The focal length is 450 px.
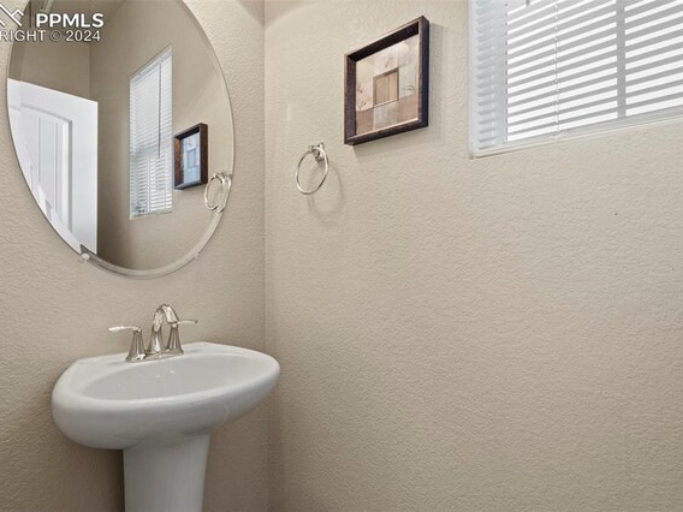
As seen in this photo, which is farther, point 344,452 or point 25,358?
point 344,452

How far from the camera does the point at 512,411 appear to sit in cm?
102

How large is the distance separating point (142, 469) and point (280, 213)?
0.88 metres

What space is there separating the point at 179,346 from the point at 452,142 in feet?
3.10

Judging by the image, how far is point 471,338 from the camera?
109cm

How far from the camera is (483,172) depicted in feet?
3.50

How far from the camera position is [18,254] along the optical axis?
1.13 meters

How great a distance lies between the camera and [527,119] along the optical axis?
104 cm

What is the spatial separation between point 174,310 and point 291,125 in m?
0.73

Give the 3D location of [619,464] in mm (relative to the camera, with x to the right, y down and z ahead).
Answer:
(538, 403, 870)

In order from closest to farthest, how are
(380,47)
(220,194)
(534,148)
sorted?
1. (534,148)
2. (380,47)
3. (220,194)

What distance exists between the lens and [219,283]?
1513 mm

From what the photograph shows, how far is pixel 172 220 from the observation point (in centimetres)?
141

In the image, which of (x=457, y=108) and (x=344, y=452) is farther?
(x=344, y=452)

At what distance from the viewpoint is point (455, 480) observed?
1.11m

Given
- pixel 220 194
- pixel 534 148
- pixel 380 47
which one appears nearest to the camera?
pixel 534 148

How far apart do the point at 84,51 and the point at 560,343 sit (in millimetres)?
1443

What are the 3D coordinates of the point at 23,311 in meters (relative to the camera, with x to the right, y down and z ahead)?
(-0.81, 0.14, 1.13)

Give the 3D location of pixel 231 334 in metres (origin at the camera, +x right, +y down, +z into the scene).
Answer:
(-0.38, 0.27, 1.54)

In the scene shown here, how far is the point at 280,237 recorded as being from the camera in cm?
159

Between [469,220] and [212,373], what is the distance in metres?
0.83

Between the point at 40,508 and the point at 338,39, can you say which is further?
the point at 338,39

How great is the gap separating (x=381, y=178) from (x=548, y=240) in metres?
0.49
